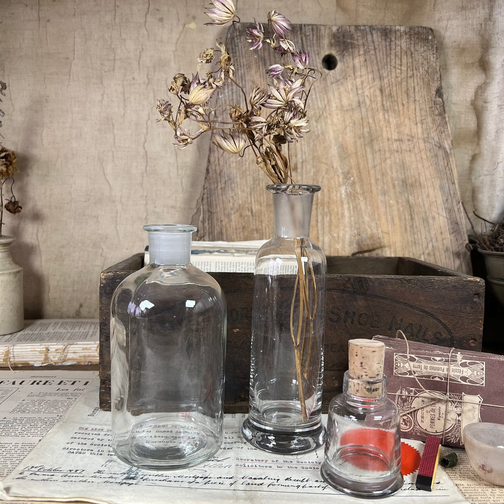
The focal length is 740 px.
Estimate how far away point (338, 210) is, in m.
0.680
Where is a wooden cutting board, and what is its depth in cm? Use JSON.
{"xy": [355, 149], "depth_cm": 68.3}
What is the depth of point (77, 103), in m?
0.688
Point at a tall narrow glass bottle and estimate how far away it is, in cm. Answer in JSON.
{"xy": [288, 331], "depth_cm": 45.8}
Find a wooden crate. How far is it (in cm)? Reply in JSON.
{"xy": [347, 314], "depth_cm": 50.0}
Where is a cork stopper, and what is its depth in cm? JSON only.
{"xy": [365, 367], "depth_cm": 41.4}
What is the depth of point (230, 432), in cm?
47.6
